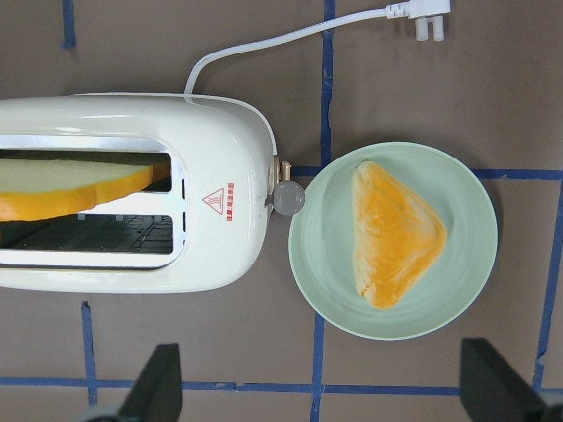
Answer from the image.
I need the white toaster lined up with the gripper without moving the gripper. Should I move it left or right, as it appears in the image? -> right
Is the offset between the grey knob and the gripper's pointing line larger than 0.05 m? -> nope
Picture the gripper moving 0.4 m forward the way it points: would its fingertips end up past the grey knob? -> yep
